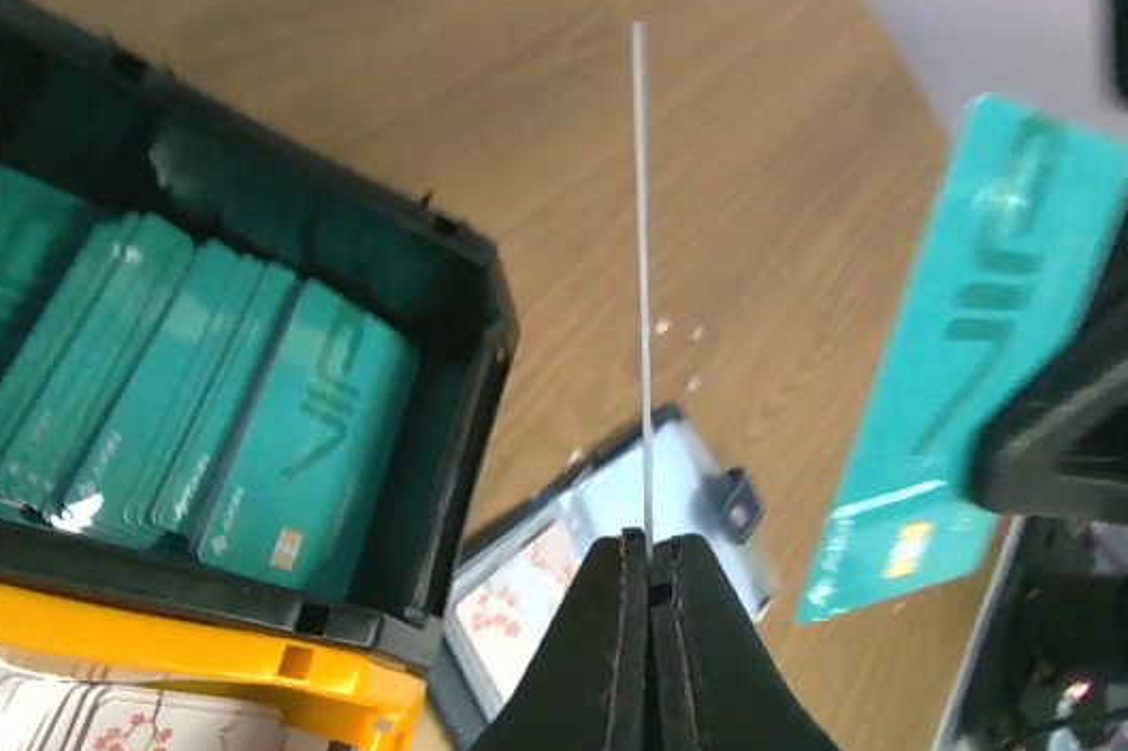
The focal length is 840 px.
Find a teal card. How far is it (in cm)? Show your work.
Position in the image: (1037, 193)
Endpoints: (875, 602), (1062, 125)
Size in the image = √((1062 − 875)² + (602 − 125)²) = 512 px
Actual size ≈ 8.8 cm
Distance from the camera = focal length × actual size / size in the image = 840 × 8.8 / 512 = 14.4 cm
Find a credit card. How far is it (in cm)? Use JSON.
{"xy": [288, 519], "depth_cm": 25.3}
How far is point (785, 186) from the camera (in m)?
0.491
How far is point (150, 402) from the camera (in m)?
0.237
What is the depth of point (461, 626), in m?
0.287
